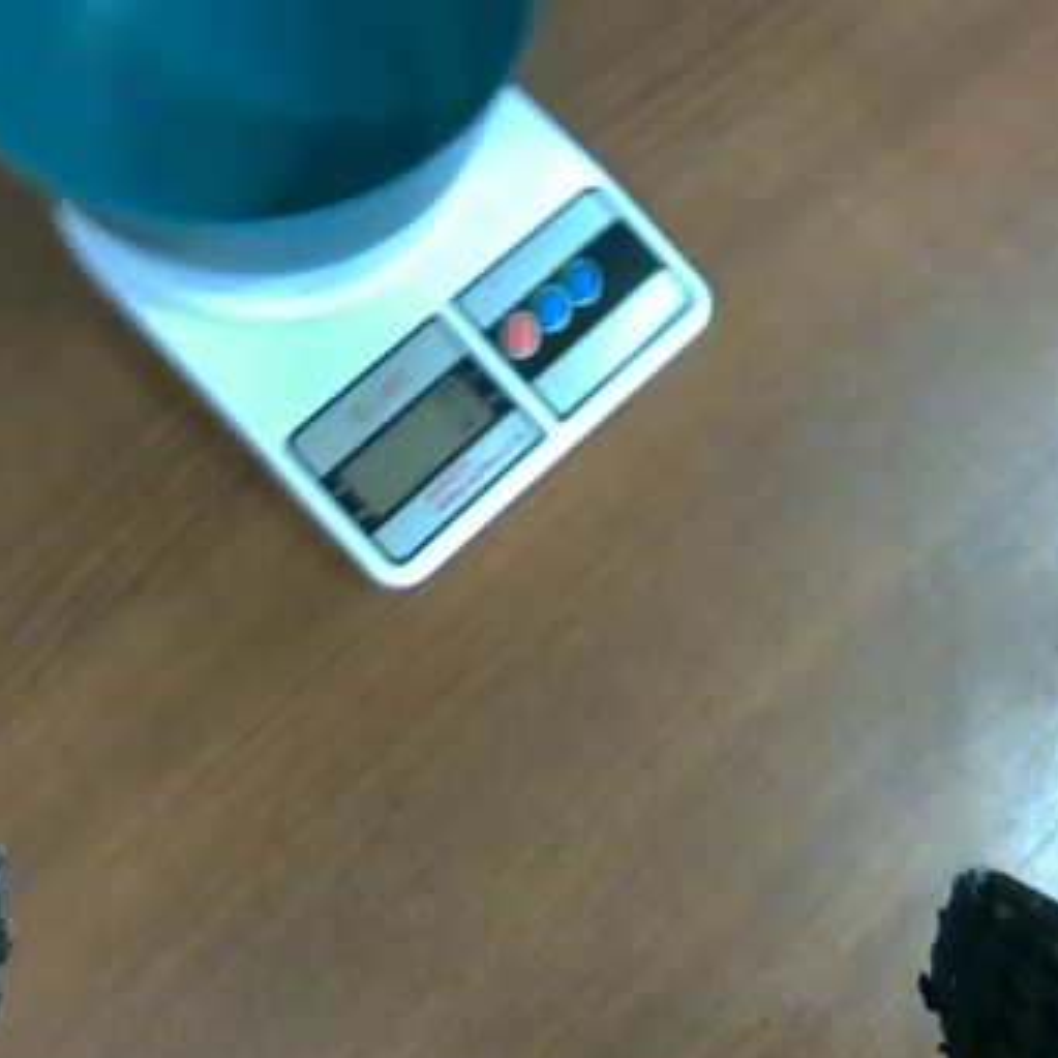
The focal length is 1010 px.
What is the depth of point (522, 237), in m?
0.344
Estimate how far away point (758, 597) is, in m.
0.346
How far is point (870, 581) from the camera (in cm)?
35.0
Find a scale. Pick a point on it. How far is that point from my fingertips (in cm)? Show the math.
Where the fingertips would meet: pixel (475, 916), depth ≈ 9.5 cm
Scale: pixel (411, 370), depth ≈ 33.3 cm
Forward = object depth - fingertip depth = 33.3 - 9.5 = 23.8 cm
Right of the fingertips ≈ -2.4 cm
Down from the fingertips ≈ -9.6 cm
Distance = sqrt(forward^2 + right^2 + down^2) = sqrt(23.8^2 + (-2.4)^2 + (-9.6)^2) = 25.8 cm
